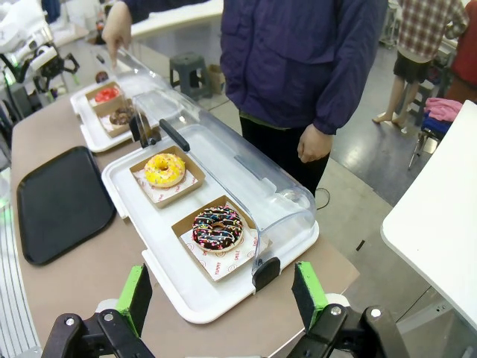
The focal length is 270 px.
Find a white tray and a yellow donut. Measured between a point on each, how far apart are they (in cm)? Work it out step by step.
White tray: at (201, 300), depth ≈ 42.9 cm
Yellow donut: at (165, 169), depth ≈ 61.1 cm
Difference in the image plane ≈ 25.5 cm
Depth difference = 61.1 - 42.9 = 18.2 cm
Straight-line distance = √(difference in the image plane² + depth difference²) = √(25.5² + 18.2²) = 31.3 cm
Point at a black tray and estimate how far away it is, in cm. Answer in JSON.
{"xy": [65, 204], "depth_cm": 57.3}
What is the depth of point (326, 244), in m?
0.51
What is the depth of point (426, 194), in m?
0.59
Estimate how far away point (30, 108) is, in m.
1.77
